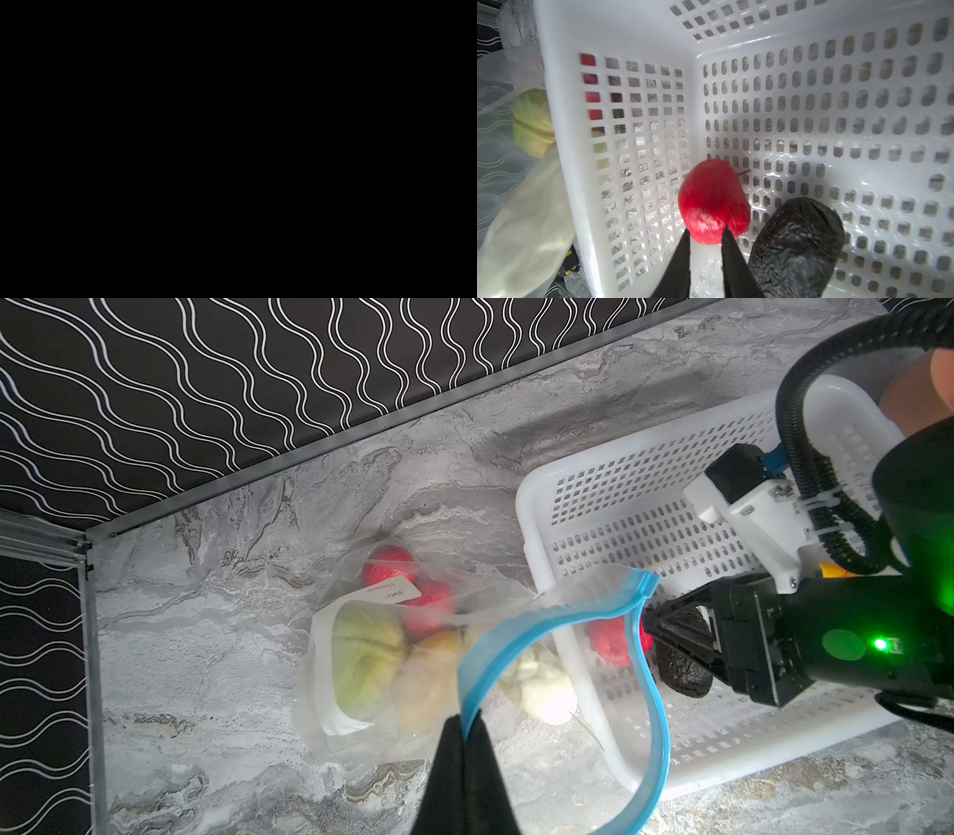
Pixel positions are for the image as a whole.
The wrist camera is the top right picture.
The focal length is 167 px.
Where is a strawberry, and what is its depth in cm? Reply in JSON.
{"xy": [713, 198], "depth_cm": 10.8}
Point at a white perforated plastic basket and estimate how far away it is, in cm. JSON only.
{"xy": [631, 33], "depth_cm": 11.4}
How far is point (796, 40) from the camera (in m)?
0.117
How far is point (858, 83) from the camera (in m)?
0.106
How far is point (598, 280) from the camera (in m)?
0.120
